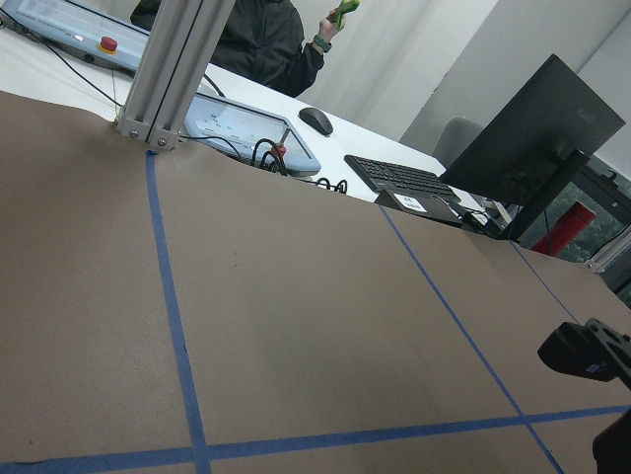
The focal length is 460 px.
1. what is distance of the spot at (168, 217) to the camera
Give it in centimeters. Answer in JSON.
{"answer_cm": 46}
2. How far does the spot at (171, 258) lie from the point of view of this shot? Give it in centimeters. Answer in JSON.
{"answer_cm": 42}
3. how much further is the spot at (568, 238) than the spot at (434, 393) from the cam
Give it in centimeters. Answer in JSON.
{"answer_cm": 78}
4. Depth to the spot at (616, 251), please. Give it in centimeters. Answer in JSON.
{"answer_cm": 119}
5. Work out how far the spot at (351, 404) is from the spot at (434, 393). Give it in centimeters. Answer in JSON.
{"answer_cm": 12}
6. How far off is the spot at (478, 278) from whoever took this picture? Give it in centimeters. Answer in JSON.
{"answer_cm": 77}
